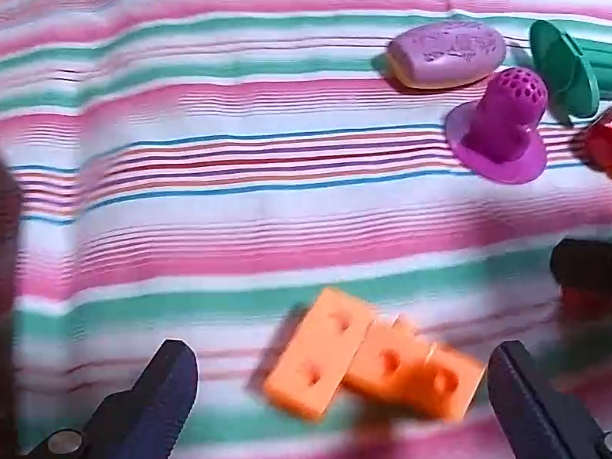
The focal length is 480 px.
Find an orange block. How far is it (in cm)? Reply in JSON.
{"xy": [306, 379], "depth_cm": 13.4}
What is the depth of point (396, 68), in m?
0.243
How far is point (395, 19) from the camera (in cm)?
28.4
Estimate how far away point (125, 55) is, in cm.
24.7
